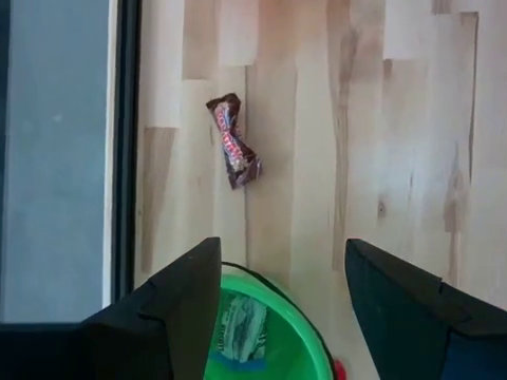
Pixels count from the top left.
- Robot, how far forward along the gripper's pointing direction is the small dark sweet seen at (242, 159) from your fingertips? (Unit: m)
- 0.247 m from the fingertips.
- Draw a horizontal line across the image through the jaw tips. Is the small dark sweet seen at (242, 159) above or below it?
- The small dark sweet seen at (242, 159) appears above the jaw tips in the image.
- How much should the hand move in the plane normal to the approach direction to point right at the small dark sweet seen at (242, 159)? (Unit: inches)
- Move the gripper 0.9 in to the left and 1.3 in down.
